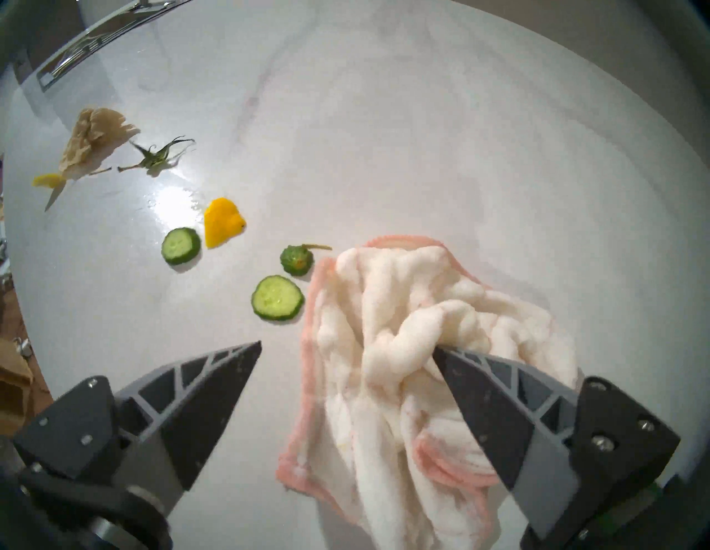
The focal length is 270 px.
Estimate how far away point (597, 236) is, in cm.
18.8
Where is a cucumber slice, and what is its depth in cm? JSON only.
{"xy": [277, 298], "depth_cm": 15.8}
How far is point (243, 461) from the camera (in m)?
0.123
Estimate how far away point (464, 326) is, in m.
0.108
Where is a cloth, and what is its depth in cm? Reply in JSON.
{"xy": [425, 457], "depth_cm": 10.0}
